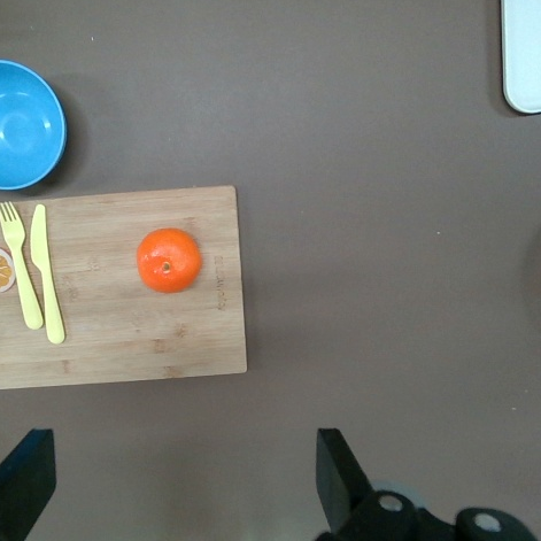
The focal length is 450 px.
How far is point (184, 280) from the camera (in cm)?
50.4
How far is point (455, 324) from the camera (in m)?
0.579
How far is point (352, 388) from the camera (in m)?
0.594
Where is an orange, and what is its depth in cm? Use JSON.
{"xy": [169, 256], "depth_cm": 49.3}
